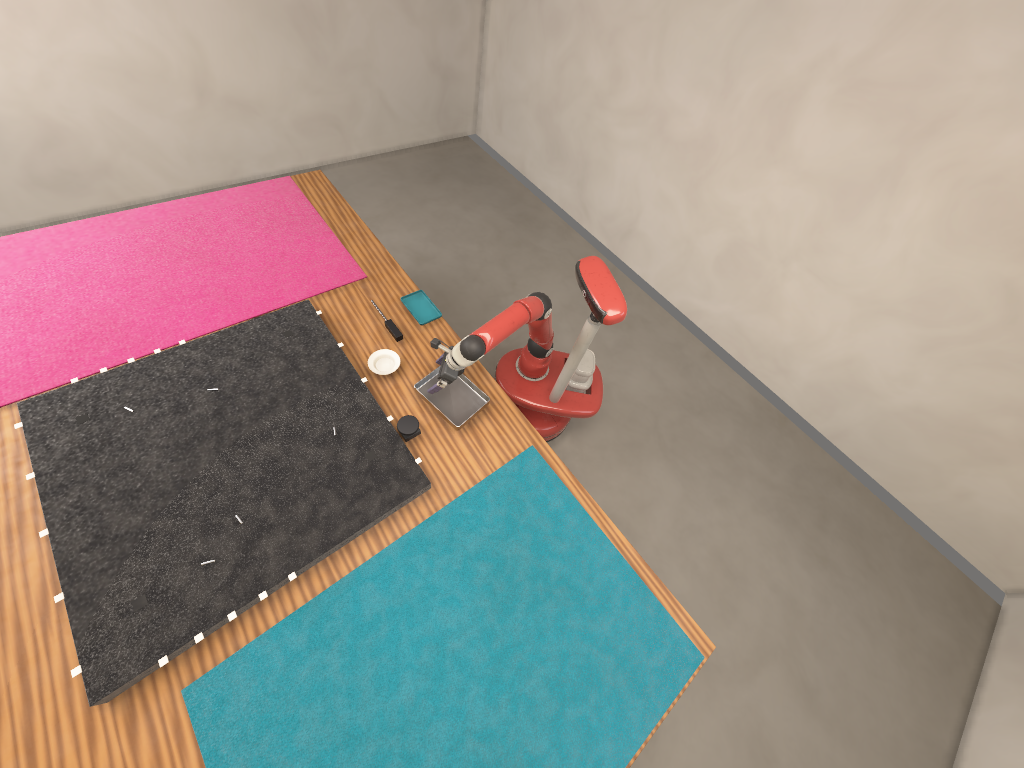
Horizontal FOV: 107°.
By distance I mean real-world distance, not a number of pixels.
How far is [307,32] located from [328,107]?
42.9 cm

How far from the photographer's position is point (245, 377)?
1199mm

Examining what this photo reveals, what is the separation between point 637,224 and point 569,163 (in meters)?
0.777

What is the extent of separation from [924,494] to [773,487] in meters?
0.838

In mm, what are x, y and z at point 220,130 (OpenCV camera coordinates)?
(-1934, -1681, 2522)

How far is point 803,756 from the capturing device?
1.549 meters

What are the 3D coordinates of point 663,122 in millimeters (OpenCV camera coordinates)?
(930, -1605, 2334)

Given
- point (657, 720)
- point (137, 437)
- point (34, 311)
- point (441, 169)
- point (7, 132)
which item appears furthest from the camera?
point (441, 169)

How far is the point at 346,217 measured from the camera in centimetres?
173.7

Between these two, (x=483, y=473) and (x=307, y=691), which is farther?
(x=483, y=473)

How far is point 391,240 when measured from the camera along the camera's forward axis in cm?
274.7

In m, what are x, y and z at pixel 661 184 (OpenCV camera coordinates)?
(0.991, -1.323, 2.521)

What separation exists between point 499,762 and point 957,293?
2.524m

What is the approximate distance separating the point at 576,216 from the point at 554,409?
214.2 cm

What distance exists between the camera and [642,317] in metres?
2.750

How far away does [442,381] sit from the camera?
3.916 ft

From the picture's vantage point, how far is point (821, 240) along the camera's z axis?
78.45 inches

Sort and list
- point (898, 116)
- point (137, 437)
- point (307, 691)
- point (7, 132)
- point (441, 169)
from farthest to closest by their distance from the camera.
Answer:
point (441, 169), point (7, 132), point (898, 116), point (137, 437), point (307, 691)

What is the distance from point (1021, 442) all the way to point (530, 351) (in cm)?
231.1

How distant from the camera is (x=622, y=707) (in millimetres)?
948

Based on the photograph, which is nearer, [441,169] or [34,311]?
[34,311]

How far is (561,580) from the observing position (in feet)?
3.538
